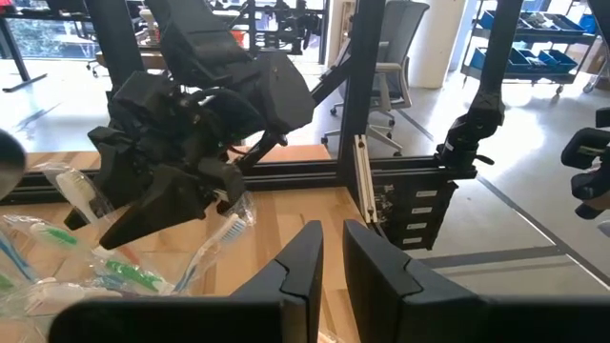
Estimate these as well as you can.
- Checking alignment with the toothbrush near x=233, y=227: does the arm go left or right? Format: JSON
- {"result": "left"}
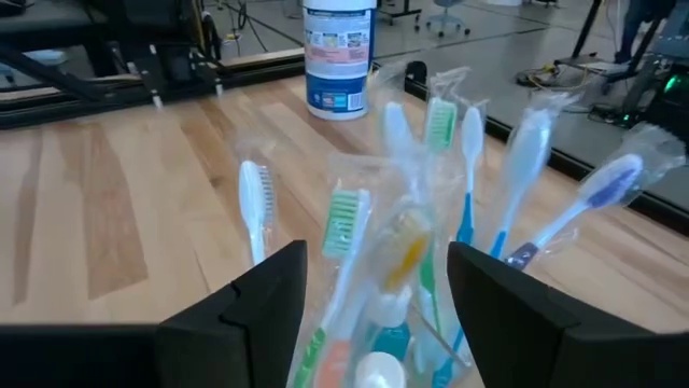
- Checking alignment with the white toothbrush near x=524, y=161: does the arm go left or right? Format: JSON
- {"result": "right"}
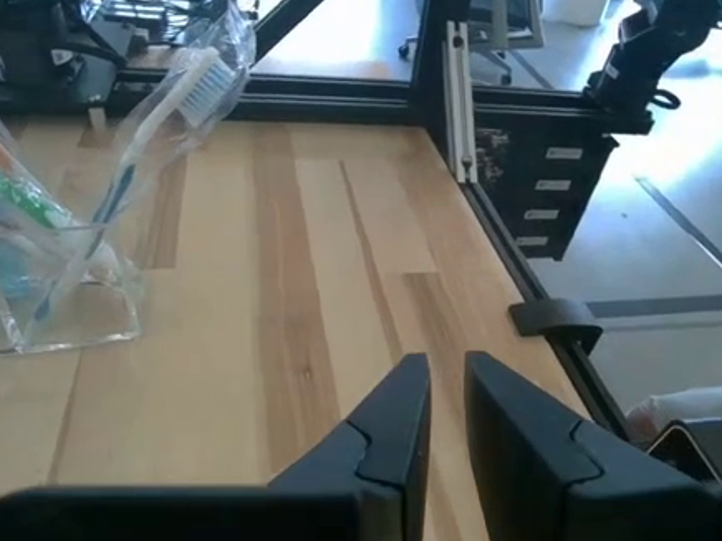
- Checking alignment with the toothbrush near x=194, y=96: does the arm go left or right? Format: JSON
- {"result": "left"}
